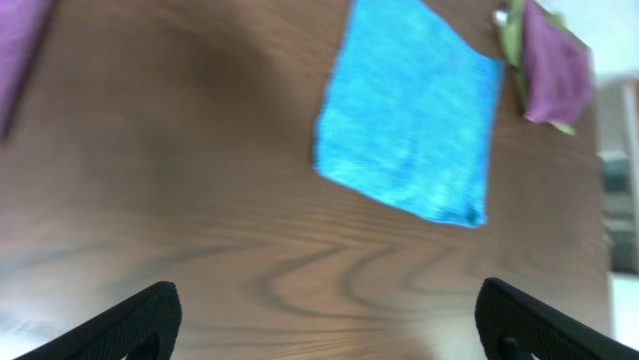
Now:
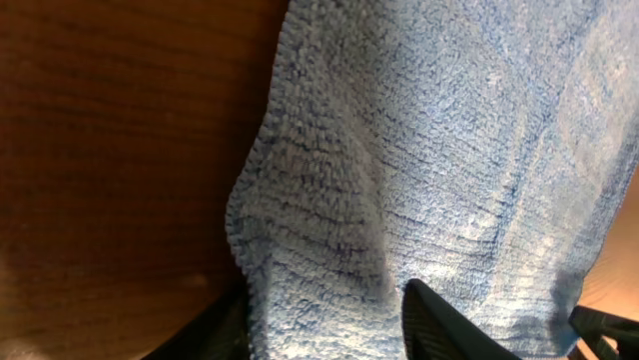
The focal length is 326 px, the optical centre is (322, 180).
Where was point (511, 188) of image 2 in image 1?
[413, 141]
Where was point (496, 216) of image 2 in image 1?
[409, 151]
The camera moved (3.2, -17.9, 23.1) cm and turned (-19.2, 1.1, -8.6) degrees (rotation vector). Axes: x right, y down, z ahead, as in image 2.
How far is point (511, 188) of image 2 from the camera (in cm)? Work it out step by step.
Match in image 1: (413, 141)
Lens distortion: small
Without the rotation = (413, 141) rotated by (19.2, -1.1, 8.6) degrees = (429, 38)
Shift in y = 38 − 188 = -150 px
Pixels from centre = 38 − 180 = -142 px
Depth = (focal length × move down − pixels from centre × move ahead) / shift = (326 × (-17.9) − (-142) × 23.1) / (-150) = (-5835.4 − (-3280.2)) / (-150) = -2555.2 / (-150) = 17.0 cm
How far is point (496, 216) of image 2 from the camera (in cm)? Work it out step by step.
Match in image 1: (409, 151)
Lens distortion: small
Without the rotation = (409, 151) rotated by (19.2, -1.1, 8.6) degrees = (422, 49)
Shift in y = 49 − 216 = -167 px
Pixels from centre = 49 − 180 = -131 px
Depth = (focal length × move down − pixels from centre × move ahead) / shift = (326 × (-17.9) − (-131) × 23.1) / (-167) = (-5835.4 − (-3026.1)) / (-167) = -2809.3 / (-167) = 16.8 cm
